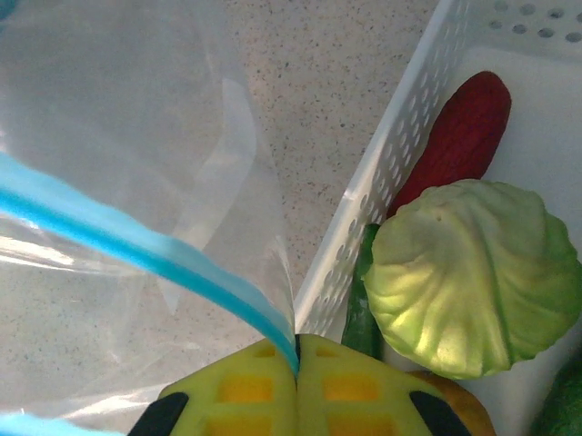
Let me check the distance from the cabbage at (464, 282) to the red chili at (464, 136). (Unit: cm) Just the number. 10
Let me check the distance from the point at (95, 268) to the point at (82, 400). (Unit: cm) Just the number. 11
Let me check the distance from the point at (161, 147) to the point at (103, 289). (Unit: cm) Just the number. 14
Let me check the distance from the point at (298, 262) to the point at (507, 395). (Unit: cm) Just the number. 15
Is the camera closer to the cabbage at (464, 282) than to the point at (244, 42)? yes
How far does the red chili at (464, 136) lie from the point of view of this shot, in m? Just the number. 0.21
